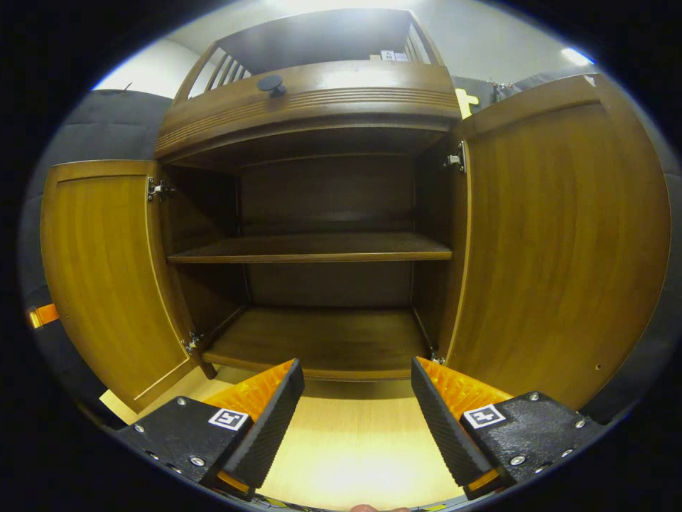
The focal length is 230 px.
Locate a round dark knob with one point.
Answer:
(271,84)

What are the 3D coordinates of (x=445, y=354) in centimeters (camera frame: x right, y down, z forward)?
(18.5, 19.9, 33.9)

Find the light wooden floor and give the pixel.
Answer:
(356, 448)

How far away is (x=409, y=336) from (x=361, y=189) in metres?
0.470

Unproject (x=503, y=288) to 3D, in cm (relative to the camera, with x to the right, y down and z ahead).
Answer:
(18.3, 4.1, 20.7)

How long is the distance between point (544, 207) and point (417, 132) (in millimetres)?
246

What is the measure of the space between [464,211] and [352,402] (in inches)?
20.09

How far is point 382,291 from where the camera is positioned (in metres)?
0.705

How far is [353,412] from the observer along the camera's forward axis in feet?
1.311

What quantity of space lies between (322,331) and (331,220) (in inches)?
13.67

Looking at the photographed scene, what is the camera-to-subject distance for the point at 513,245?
0.616ft

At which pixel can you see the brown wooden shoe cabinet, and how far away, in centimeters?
(327, 92), 24.7 centimeters

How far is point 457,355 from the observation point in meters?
0.310

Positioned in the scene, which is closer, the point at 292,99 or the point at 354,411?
the point at 292,99

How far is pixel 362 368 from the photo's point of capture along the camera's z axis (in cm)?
42.7

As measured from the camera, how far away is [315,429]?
347 mm

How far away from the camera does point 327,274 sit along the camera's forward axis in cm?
69.6

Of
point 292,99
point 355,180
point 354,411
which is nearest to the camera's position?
point 292,99

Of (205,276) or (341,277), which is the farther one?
(341,277)

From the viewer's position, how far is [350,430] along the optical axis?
0.344 m
